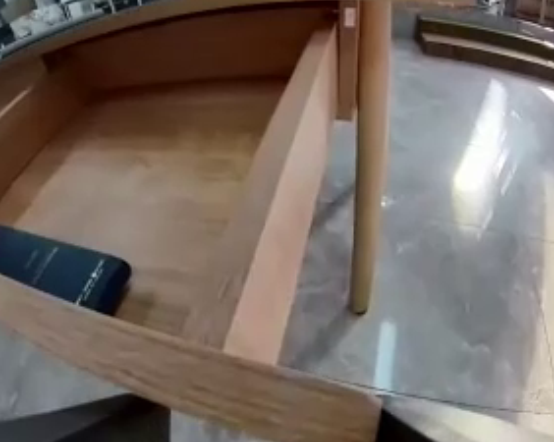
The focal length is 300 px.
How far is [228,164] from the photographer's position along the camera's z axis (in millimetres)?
226

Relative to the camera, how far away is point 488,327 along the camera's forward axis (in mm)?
424

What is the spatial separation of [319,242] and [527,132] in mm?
999

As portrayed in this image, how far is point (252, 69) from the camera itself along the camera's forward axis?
0.963 ft

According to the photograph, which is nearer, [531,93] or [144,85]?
[144,85]

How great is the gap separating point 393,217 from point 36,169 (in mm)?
638

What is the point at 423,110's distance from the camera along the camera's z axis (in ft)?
3.426

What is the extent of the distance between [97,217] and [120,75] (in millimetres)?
220

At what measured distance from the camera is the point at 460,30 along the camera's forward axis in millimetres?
1727

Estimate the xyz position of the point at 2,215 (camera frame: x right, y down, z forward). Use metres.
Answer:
(-0.283, -0.012, 0.241)

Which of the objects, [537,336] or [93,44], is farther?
[537,336]

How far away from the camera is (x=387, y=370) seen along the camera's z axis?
39.6cm

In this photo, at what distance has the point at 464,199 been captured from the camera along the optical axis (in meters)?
0.660

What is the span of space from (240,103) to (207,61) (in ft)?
0.241

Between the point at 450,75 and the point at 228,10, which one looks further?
the point at 450,75

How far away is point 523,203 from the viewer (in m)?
0.636

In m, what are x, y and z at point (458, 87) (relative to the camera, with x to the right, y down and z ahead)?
(0.867, -0.655, 1.246)

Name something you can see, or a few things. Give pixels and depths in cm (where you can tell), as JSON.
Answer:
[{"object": "book", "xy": [52, 272]}, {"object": "table leg", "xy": [368, 150], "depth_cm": 31.9}]
